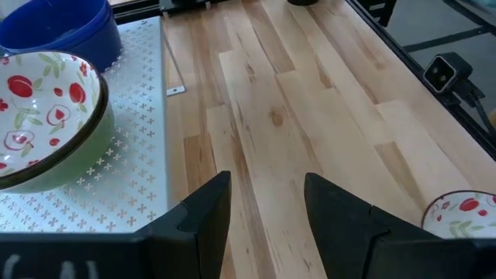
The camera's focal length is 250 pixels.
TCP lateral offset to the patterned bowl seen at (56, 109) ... left: 18.8 centimetres
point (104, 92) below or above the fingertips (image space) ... above
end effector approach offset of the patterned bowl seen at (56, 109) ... 12.7 centimetres
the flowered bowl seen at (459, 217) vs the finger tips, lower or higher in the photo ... lower
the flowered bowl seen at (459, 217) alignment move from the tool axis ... right: 20.5 centimetres and down: 10.5 centimetres
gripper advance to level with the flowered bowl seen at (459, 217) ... 11.9 centimetres
